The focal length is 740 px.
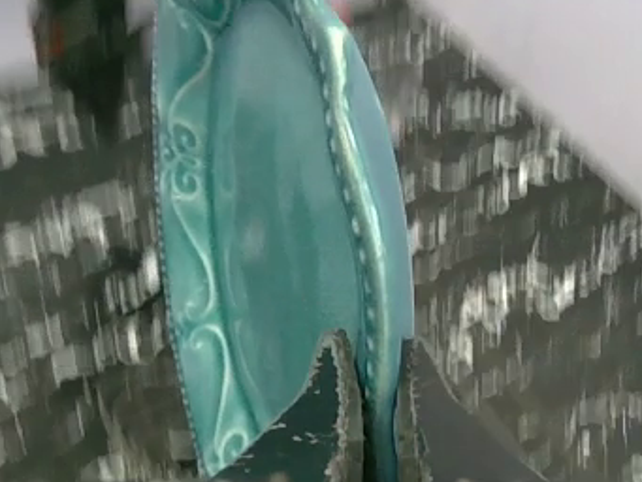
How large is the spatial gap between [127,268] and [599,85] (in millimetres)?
554

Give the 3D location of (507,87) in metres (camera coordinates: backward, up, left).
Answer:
(-0.945, 0.200, -0.243)

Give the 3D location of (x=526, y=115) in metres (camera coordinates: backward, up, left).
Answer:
(-0.910, 0.158, -0.258)

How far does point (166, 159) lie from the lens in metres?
0.23

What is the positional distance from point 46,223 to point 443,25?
597 millimetres

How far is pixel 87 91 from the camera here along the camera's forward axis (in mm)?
590

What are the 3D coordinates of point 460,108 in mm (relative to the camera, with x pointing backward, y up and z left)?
(-904, 164, -173)

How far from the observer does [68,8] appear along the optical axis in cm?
56.6

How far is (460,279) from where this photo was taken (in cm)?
72.2

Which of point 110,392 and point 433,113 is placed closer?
point 110,392

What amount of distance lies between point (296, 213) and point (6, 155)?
2.197 feet

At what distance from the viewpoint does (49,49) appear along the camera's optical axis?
56.6 centimetres

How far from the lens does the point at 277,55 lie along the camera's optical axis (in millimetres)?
178

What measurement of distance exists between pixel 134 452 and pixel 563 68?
0.64 meters

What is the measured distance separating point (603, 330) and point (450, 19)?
51.7cm

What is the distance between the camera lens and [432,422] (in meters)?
0.10

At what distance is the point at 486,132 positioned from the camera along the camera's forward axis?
87.8 cm

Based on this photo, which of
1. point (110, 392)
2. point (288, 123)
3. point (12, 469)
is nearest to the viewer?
point (288, 123)

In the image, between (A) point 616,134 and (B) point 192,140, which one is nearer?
(B) point 192,140

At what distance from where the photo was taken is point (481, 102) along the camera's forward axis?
917 millimetres

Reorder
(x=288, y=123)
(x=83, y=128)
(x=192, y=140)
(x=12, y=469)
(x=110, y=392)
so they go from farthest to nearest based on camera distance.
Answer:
1. (x=83, y=128)
2. (x=110, y=392)
3. (x=12, y=469)
4. (x=192, y=140)
5. (x=288, y=123)

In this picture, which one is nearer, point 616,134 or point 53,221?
point 53,221

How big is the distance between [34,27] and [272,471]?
0.57m
